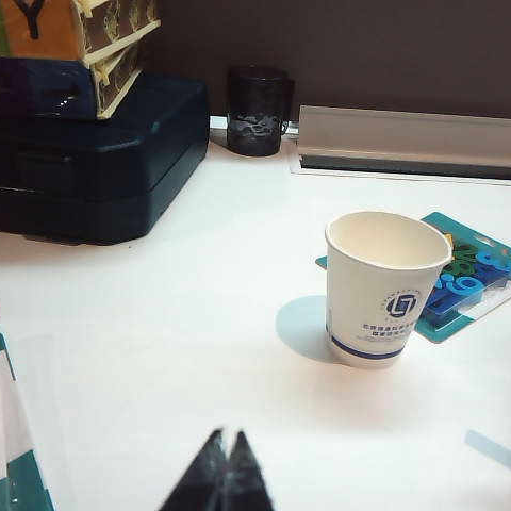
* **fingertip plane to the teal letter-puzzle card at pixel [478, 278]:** 0.280 m
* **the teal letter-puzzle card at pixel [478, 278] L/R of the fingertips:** right
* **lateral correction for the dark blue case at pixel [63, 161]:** left
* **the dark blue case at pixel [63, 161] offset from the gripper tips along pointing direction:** 0.301 m
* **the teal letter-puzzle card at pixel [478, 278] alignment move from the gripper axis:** right: 0.176 m; down: 0.131 m
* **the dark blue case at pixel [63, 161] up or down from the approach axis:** down
